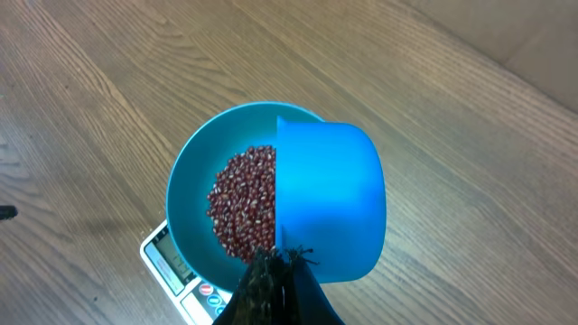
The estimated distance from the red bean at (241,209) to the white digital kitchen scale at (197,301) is 11.3 centimeters.
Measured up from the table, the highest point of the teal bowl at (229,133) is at 9.9 centimeters.
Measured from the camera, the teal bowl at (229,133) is 29.2 centimeters away.
